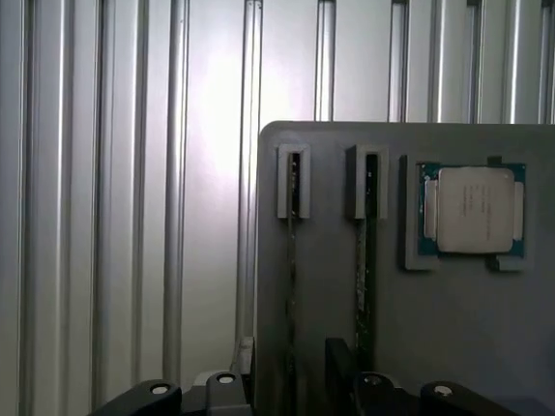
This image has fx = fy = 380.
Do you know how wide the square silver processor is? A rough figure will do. Approximately 0.04 m
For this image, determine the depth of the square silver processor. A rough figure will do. Approximately 0.19 m
